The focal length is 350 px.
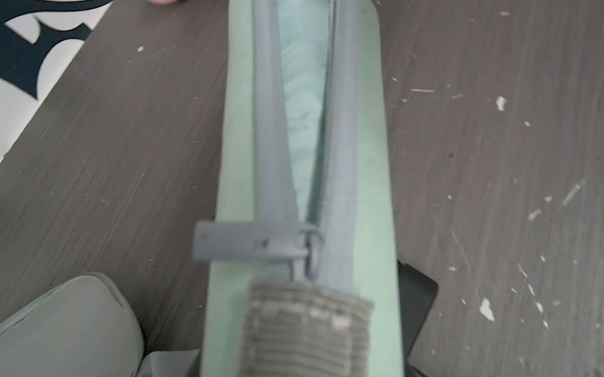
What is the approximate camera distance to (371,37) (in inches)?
4.59

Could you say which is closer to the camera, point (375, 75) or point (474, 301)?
point (375, 75)

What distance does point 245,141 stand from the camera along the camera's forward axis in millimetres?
90

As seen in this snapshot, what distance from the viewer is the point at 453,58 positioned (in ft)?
0.939

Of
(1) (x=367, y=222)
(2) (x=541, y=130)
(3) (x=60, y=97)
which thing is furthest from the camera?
(3) (x=60, y=97)

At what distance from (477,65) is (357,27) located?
0.212 m

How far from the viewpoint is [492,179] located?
249 millimetres

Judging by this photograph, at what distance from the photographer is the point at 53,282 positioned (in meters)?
0.328

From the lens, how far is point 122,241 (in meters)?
0.321

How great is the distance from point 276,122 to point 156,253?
0.256m

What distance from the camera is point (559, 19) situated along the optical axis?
0.891 ft

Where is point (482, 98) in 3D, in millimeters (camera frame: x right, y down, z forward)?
(137, -65, 269)

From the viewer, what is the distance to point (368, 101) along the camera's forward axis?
101 mm

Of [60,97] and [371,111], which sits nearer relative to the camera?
[371,111]

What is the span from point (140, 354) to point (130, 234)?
9.8 cm

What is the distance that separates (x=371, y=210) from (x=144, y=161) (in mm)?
315

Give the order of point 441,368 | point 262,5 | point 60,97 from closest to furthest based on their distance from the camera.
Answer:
point 262,5
point 441,368
point 60,97

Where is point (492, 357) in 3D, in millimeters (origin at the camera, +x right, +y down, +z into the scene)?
(109, 89, 219)

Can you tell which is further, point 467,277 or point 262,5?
point 467,277

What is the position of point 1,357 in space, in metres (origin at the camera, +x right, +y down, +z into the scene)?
(-0.225, 0.117, 0.274)

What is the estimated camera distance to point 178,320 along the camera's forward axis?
0.924 ft

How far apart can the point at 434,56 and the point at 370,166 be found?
244 mm

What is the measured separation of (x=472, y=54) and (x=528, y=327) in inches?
7.37
